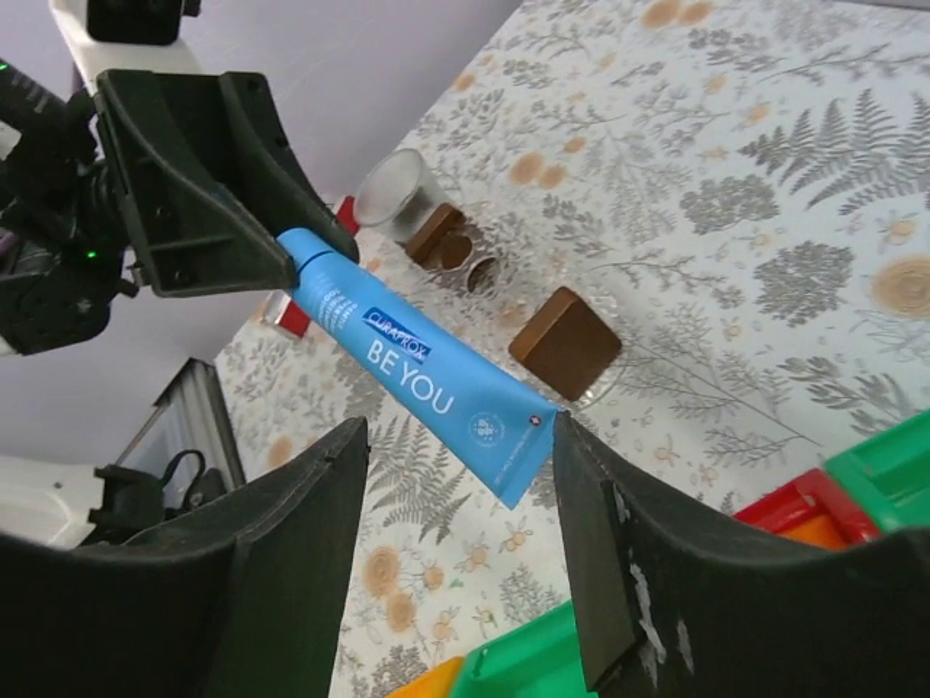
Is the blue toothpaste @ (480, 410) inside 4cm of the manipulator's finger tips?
nope
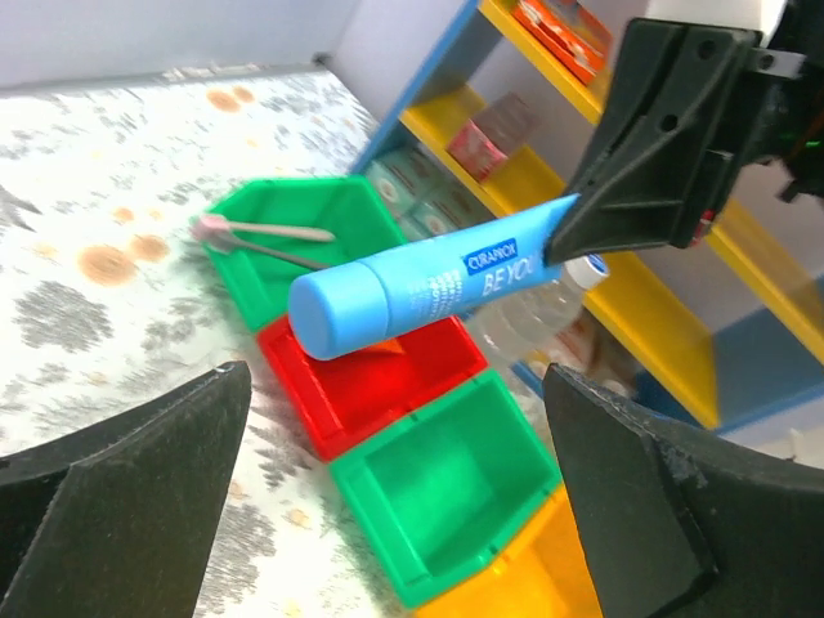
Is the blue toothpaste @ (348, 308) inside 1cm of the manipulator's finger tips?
nope
